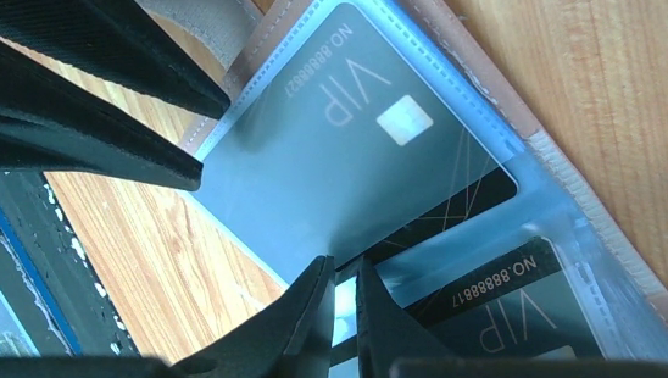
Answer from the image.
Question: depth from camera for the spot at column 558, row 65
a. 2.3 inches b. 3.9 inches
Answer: b. 3.9 inches

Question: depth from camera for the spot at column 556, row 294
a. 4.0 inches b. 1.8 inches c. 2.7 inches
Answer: a. 4.0 inches

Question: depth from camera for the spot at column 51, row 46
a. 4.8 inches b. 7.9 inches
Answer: a. 4.8 inches

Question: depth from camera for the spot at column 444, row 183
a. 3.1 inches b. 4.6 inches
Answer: b. 4.6 inches

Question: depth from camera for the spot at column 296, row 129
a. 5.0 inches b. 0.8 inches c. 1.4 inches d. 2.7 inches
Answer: a. 5.0 inches

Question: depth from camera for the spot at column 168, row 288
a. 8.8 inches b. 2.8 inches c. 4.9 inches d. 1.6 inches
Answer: a. 8.8 inches

